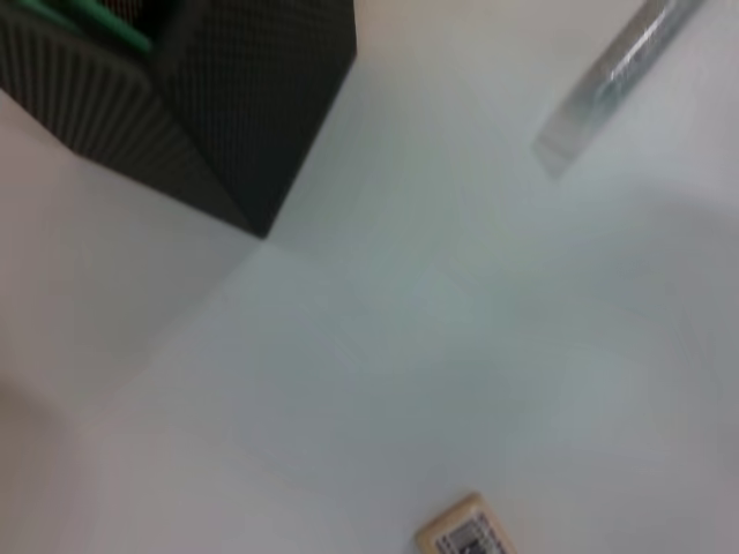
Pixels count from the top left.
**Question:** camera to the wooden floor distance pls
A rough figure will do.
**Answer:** not in view

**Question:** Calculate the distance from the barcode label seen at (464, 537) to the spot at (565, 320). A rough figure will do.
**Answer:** 70 millimetres

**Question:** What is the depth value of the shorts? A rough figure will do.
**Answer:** not in the image

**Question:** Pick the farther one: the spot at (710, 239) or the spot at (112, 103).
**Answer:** the spot at (710, 239)

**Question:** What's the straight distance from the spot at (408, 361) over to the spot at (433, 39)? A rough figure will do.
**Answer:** 107 millimetres

